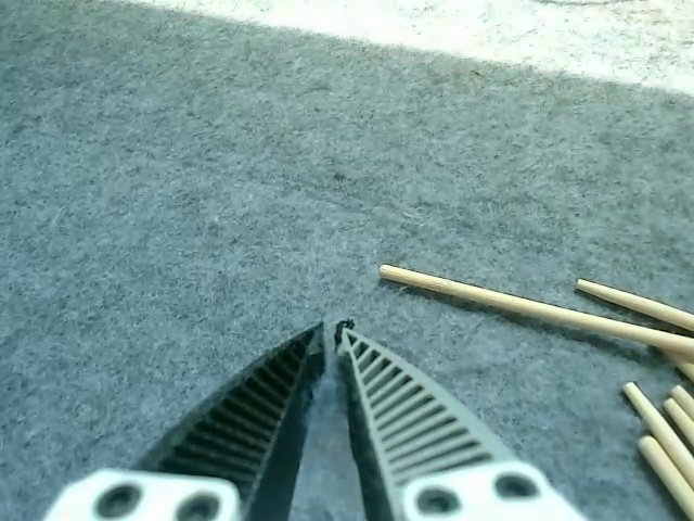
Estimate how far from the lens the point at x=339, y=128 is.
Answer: 248 mm or so.
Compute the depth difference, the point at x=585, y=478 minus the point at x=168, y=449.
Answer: My estimate is 70 mm.
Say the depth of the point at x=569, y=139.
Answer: Close to 222 mm.
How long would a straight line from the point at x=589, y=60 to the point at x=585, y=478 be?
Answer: About 195 mm, straight-line.
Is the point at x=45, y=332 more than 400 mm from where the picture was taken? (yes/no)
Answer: No
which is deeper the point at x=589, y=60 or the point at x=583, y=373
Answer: Farther: the point at x=589, y=60
